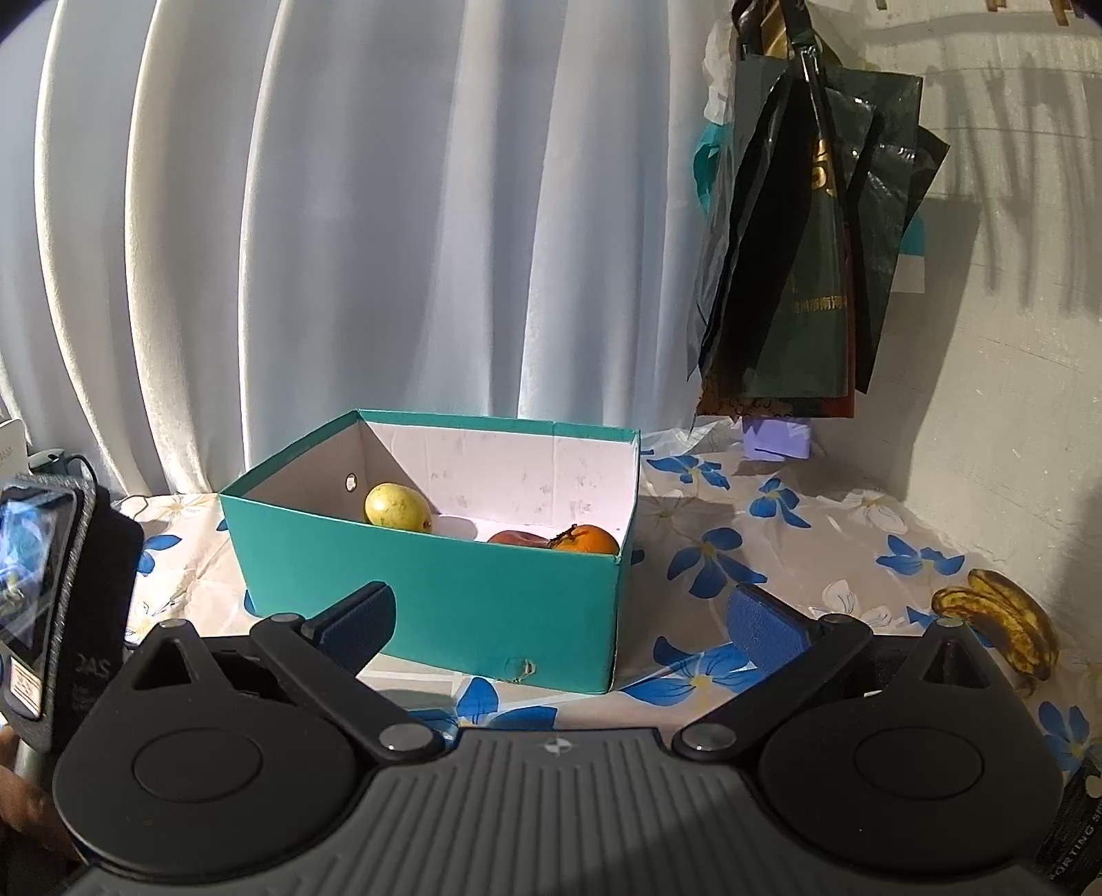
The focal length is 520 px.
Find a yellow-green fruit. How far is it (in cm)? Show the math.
Pixel: (392, 505)
Edges: (365, 501), (430, 511)
Span in the image = √((430 - 365)² + (511 - 501)²) = 66 px
True span ≈ 5.9 cm
Distance from the camera = focal length · true span / span in the image = 520 · 5.9 / 66 = 46.5 cm
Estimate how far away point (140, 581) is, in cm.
36.7
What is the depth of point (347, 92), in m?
0.41
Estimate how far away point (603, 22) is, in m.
0.44
